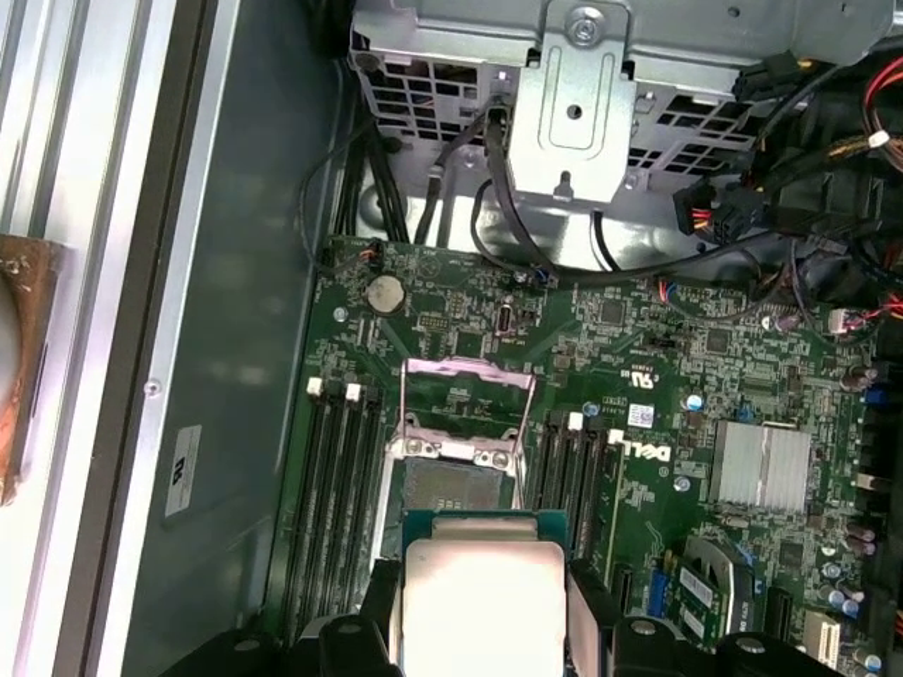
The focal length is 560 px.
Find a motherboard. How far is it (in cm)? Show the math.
Location: (466, 387)
Edge pixels: (292, 431), (855, 505)
Size in the image = sqrt((855 - 292)**2 + (505 - 431)**2) = 568 px
True size ~ 30.2 cm
Distance from the camera = focal length * true size / size in the image = 560 * 30.2 / 568 = 29.8 cm
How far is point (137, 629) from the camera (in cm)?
17.8
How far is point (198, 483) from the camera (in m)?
0.21
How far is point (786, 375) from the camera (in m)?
0.30
